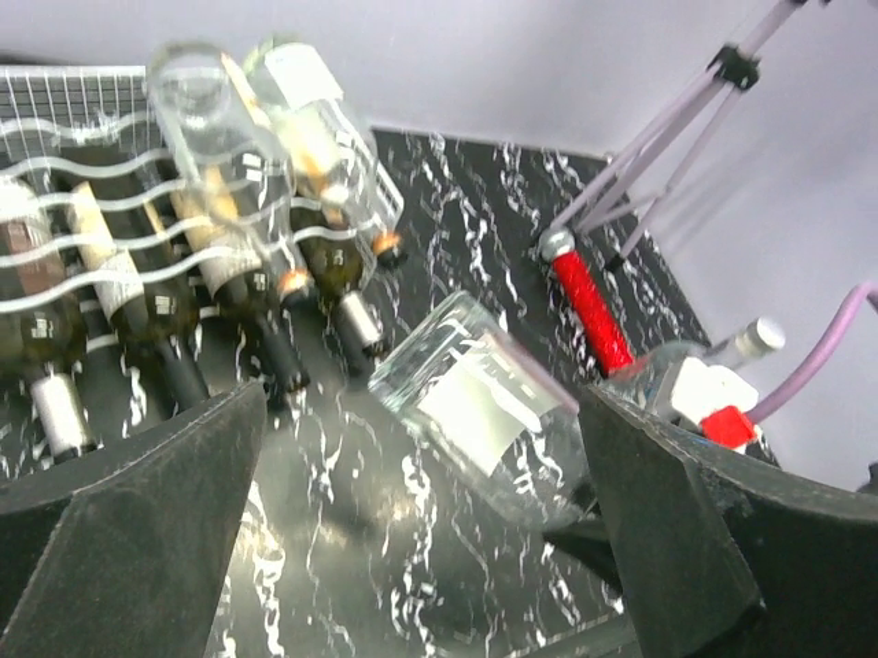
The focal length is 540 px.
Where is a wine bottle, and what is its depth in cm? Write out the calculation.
Pixel: (236, 280)
Edges: (207, 195), (290, 392)
Apparent size = sqrt((290 - 207)^2 + (392 - 195)^2) = 214 px
True size ≈ 19.5 cm
Distance = focal length * true size / apparent size = 540 * 19.5 / 214 = 49.2 cm
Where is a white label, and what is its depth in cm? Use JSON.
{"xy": [297, 67], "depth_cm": 49.4}
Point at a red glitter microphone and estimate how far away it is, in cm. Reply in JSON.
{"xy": [605, 336], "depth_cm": 72.2}
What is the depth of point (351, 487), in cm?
51.8
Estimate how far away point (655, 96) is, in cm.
93.8
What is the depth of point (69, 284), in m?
0.413
